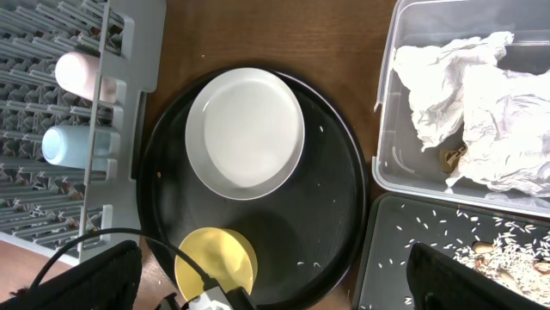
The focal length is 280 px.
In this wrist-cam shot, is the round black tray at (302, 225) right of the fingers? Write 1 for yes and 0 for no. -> 1
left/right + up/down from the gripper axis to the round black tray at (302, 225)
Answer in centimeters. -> Go 4.0 cm to the right and 17.6 cm down.
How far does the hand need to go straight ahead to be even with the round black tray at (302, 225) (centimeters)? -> About 23.7 cm along the axis.
